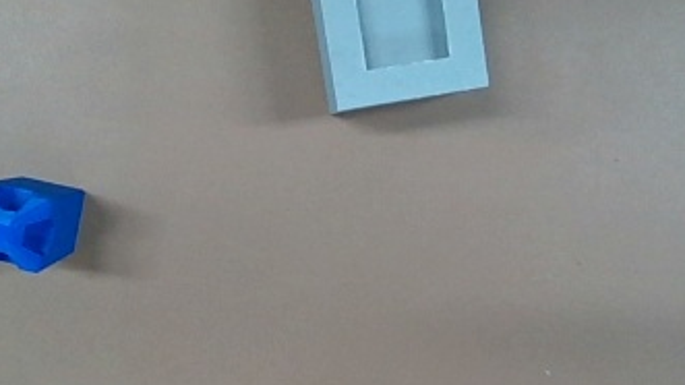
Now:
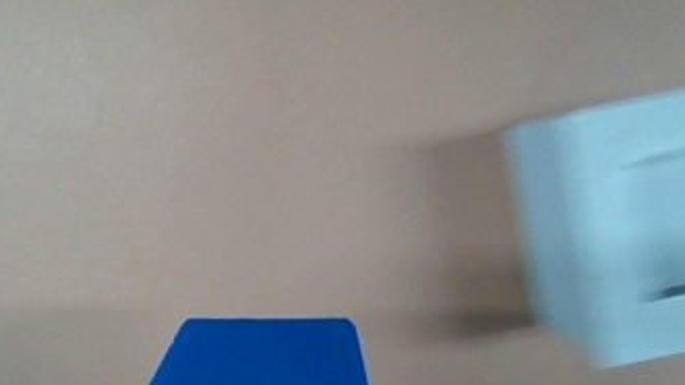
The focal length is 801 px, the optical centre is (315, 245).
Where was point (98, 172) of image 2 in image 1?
[34, 0]
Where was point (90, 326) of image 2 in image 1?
[27, 104]
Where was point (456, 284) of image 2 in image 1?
[272, 85]
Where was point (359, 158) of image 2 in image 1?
out of view
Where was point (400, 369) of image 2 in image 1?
[234, 141]
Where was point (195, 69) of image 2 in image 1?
out of view
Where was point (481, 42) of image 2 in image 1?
out of view
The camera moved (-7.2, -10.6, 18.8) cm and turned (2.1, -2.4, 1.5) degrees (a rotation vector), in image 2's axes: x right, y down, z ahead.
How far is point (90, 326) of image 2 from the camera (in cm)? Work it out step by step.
In image 1: (27, 104)
Lens distortion: small
Without the rotation = (27, 104) rotated by (-2.1, 2.4, -1.5) degrees = (63, 143)
Shift in y = 143 - 326 = -183 px
Pixels from centre = 143 - 245 = -102 px
Depth = (focal length × move down - pixels from centre × move ahead) / shift = (801 × (-10.6) - (-102) × 18.8) / (-183) = (-8490.6 - (-1917.6)) / (-183) = -6573 / (-183) = 35.9 cm
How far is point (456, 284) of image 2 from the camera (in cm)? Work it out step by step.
In image 1: (272, 85)
Lens distortion: small
Without the rotation = (272, 85) rotated by (-2.1, 2.4, -1.5) degrees = (302, 116)
Shift in y = 116 - 284 = -168 px
Pixels from centre = 116 - 245 = -129 px
Depth = (focal length × move down - pixels from centre × move ahead) / shift = (801 × (-10.6) - (-129) × 18.8) / (-168) = (-8490.6 - (-2425.2)) / (-168) = -6065.4 / (-168) = 36.1 cm
